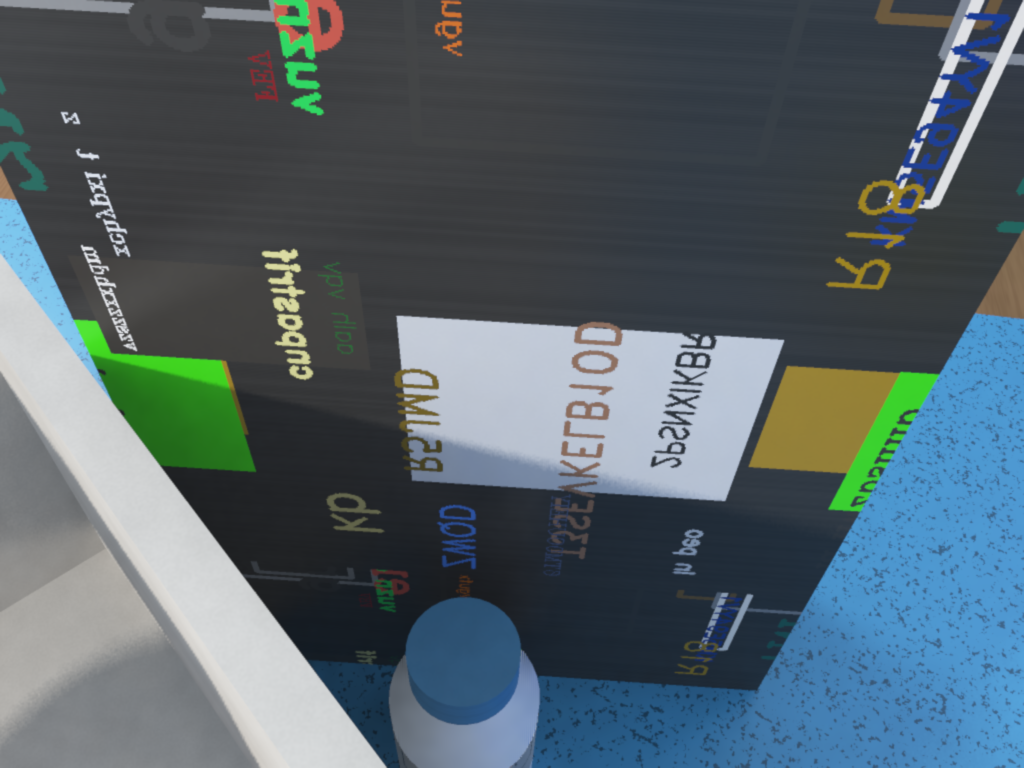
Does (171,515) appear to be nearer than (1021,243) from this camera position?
Yes

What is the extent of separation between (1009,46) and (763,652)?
8.91 inches

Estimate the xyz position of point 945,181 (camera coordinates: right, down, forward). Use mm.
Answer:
(77, -36, 174)

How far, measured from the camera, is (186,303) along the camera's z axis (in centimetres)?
21.1

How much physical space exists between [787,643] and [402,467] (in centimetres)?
18.8

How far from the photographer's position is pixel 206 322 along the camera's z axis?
215 mm

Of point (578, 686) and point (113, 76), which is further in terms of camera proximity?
point (578, 686)

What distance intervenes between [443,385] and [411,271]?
0.121 feet

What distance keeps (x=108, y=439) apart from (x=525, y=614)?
154 mm

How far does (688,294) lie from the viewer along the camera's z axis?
0.654ft

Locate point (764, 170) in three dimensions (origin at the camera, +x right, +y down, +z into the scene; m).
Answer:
(0.045, -0.038, 0.174)

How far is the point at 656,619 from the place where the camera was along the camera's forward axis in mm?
314

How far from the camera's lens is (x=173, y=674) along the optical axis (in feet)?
1.15

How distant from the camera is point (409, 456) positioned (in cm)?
25.1

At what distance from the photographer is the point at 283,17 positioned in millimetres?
156

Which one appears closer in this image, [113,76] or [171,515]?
[113,76]

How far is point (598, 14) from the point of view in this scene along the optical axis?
0.15 meters
